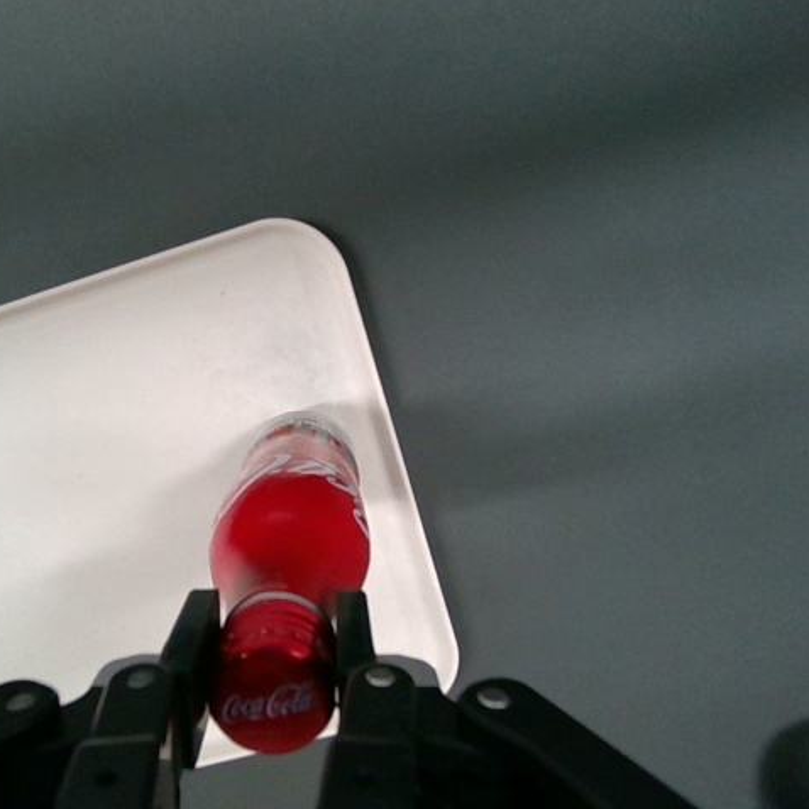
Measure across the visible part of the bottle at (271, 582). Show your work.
Actual span ≈ 4.1 cm
Edges: (215, 582), (361, 582)
Span in the image = 361 − 215 = 146 px
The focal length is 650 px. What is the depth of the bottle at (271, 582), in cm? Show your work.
Depth = focal length × actual span ÷ span in the image = 650 × 4.1 ÷ 146 = 18.3 cm
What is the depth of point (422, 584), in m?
0.336
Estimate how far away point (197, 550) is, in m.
0.338
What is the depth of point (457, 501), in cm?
33.0
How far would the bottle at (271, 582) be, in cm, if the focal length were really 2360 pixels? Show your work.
Depth = focal length × actual span ÷ span in the image = 2360 × 4.1 ÷ 146 = 66.3 cm
